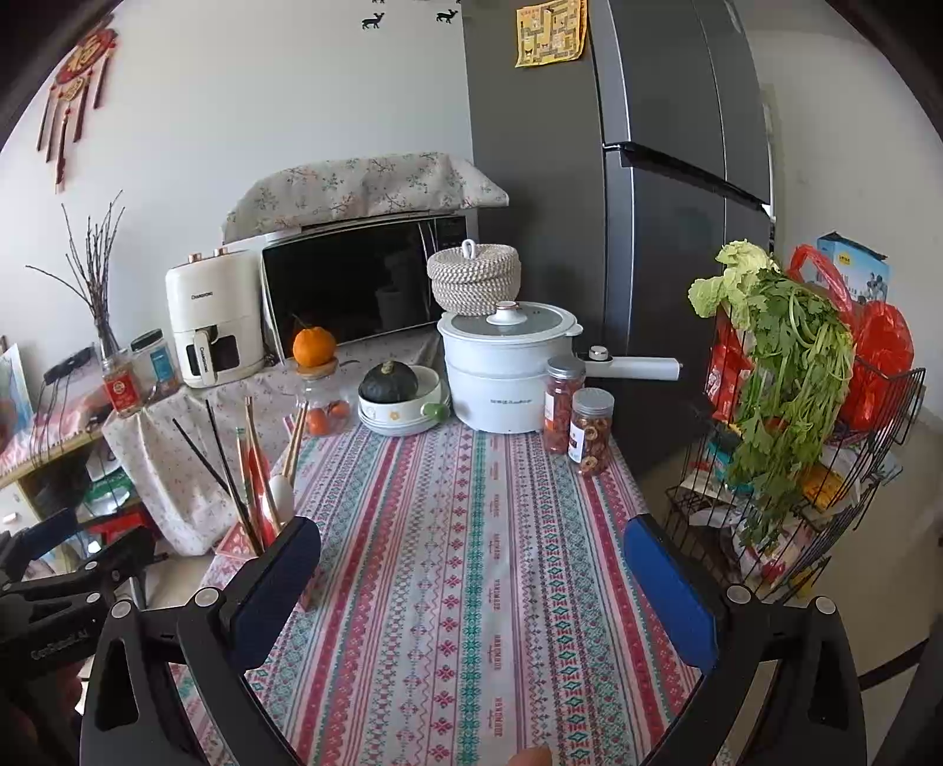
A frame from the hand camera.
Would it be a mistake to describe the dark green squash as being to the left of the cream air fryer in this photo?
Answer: Yes.
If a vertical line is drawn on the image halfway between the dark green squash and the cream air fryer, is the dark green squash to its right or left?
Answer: Right.
